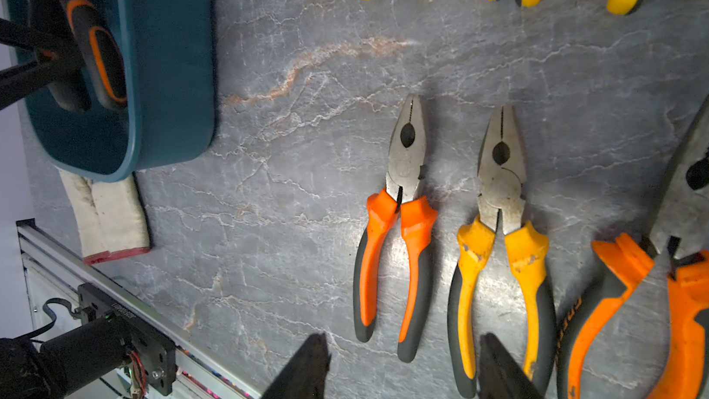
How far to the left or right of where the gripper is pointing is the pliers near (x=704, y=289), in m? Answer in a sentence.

The side offset from the fingertips to the pliers near (x=704, y=289) works out to 0.125 m to the right.

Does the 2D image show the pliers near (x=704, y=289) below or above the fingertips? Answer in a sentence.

The pliers near (x=704, y=289) appears above the fingertips in the 2D image.

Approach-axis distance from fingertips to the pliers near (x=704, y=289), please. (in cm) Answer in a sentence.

Along the tool axis, the pliers near (x=704, y=289) sits beyond the tool tip by 2.8 cm.

